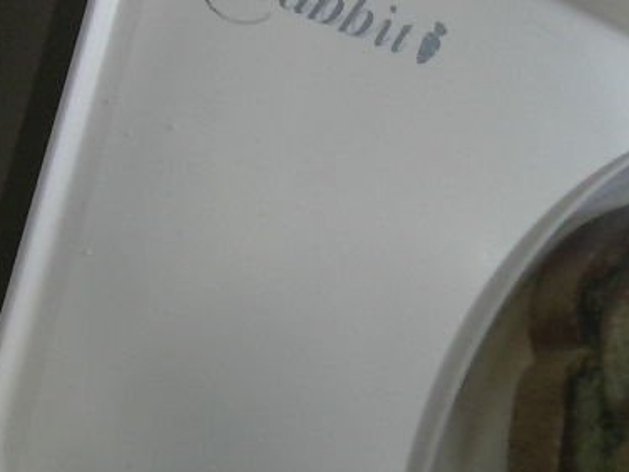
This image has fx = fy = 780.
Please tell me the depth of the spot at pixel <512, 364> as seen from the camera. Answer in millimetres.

Estimated at 167 mm.

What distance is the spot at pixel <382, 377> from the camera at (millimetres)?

That's 261 mm.

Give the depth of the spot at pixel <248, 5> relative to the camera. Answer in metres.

Looks like 0.239 m.

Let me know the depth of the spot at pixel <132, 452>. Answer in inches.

8.9 in, roughly.

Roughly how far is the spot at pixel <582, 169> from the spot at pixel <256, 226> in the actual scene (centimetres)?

Looks like 13.8 cm.

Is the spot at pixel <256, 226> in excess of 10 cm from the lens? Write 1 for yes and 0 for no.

1

